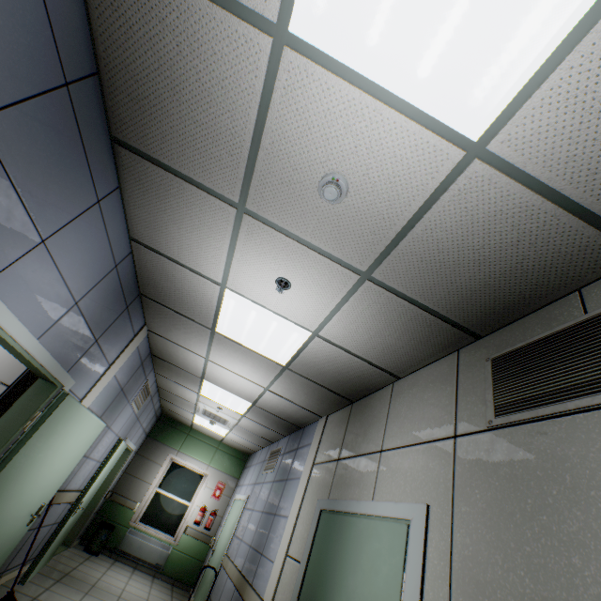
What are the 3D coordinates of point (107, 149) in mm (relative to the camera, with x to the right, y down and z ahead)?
(-1340, -1046, 2086)

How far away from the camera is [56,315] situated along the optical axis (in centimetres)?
245

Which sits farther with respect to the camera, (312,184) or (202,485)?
(202,485)

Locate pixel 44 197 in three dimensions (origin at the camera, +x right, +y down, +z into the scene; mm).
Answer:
(-1543, -620, 1812)

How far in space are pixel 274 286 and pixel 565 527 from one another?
2183mm

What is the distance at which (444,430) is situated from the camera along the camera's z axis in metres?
2.14

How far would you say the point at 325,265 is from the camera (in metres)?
2.22

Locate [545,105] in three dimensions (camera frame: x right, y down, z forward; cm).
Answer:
(96, -76, 118)

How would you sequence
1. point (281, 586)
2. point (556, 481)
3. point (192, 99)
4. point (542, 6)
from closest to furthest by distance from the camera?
point (542, 6)
point (556, 481)
point (192, 99)
point (281, 586)

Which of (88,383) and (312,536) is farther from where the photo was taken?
(88,383)

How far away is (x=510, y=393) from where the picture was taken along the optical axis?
1770mm

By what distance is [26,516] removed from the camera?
3.30 meters

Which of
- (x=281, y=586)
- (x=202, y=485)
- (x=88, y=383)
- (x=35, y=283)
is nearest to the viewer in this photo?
(x=35, y=283)

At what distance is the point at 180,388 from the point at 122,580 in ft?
13.4

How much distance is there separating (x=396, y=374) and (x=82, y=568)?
740cm

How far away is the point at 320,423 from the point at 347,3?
4560 millimetres

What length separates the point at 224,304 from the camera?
3.14 meters

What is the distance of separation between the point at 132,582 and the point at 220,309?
23.3 feet

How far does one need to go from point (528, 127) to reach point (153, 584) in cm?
999

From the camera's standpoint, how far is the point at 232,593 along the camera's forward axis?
4602 mm

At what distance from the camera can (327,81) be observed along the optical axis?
1366 millimetres

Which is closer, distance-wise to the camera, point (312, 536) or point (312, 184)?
point (312, 184)

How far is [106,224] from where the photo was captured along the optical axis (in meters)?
2.47
